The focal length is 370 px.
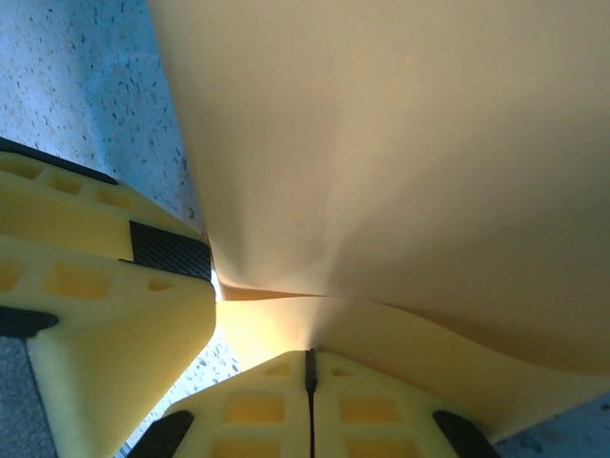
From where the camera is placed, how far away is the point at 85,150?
0.487 ft

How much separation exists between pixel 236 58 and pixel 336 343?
0.222ft

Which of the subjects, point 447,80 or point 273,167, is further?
point 273,167

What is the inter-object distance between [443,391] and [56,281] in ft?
0.240

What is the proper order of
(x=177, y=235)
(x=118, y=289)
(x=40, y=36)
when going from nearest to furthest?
(x=118, y=289), (x=177, y=235), (x=40, y=36)

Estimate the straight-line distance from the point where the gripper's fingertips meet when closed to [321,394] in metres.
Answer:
0.025

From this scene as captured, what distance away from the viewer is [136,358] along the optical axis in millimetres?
68

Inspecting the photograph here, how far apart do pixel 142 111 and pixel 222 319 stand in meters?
0.068

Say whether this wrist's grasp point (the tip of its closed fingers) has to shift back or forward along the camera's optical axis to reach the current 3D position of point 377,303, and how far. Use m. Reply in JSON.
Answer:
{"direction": "back", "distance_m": 0.018}

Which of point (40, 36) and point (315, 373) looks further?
point (40, 36)

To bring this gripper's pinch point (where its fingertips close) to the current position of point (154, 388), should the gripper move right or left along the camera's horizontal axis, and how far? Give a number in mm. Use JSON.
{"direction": "left", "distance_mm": 32}

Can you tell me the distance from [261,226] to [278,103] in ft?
0.098

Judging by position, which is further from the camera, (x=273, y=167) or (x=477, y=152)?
(x=273, y=167)

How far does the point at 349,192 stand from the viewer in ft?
0.238

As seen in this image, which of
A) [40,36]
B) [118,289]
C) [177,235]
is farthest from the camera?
[40,36]

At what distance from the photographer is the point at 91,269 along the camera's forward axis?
0.070 metres

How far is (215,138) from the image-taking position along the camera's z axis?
3.70 inches

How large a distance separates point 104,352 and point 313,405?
0.036 meters

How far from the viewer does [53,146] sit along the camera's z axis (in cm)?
17.1

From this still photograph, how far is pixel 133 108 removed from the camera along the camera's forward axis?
115 mm

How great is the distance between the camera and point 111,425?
66 millimetres

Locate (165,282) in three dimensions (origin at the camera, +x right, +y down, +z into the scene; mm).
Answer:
(-30, 10, 78)

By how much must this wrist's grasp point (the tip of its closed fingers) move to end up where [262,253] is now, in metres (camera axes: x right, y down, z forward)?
(-0.013, -0.029, 0.002)

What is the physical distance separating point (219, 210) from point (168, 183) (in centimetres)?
2.5

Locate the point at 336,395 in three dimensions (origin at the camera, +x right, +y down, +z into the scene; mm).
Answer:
(6, 30, 69)

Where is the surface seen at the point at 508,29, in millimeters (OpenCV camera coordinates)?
(27, -27, 49)

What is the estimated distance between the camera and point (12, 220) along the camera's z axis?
3.36 inches
